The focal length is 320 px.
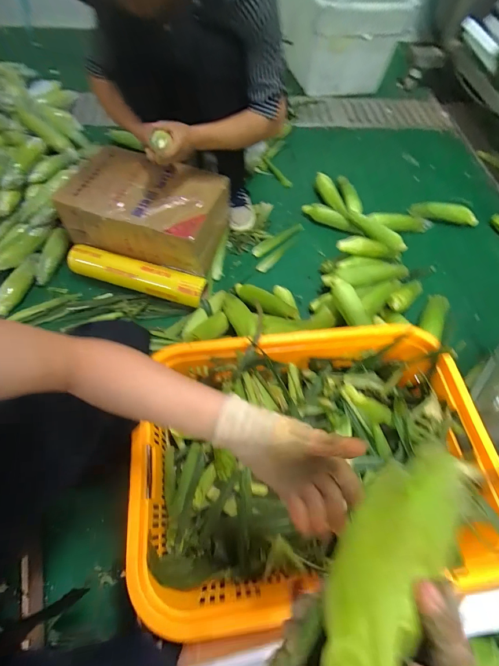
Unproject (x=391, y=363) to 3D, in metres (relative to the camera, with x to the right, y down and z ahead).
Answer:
(0.304, 0.066, 0.693)

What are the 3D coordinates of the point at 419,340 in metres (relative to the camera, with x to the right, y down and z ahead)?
(0.343, 0.015, 0.650)

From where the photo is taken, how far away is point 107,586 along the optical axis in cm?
65.5

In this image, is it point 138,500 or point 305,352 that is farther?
point 305,352

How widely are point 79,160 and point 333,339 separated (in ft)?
3.765

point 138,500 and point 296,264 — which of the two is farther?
point 296,264

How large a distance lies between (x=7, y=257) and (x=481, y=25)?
7.151 ft

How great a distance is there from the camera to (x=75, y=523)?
0.675m

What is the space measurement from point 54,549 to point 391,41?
2.249 meters

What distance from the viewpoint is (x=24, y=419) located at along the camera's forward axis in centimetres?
62.3

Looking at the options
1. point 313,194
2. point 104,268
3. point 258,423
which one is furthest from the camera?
point 313,194

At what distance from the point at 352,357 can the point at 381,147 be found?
1.313 m

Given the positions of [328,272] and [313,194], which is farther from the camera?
[313,194]

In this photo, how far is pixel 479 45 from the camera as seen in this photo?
1.513 metres

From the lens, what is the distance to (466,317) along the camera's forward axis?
1.040 meters

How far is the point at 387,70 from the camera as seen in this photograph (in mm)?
1829

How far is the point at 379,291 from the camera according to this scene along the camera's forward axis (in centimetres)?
96.9

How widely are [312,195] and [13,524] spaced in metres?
1.325

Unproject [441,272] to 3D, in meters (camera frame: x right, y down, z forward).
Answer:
(0.680, -0.214, 1.144)

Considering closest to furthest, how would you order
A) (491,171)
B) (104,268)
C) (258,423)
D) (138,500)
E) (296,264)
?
(258,423) < (138,500) < (104,268) < (296,264) < (491,171)

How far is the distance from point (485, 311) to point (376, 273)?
39.6 cm

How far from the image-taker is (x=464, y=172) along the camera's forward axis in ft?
4.767

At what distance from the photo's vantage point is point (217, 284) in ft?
3.503
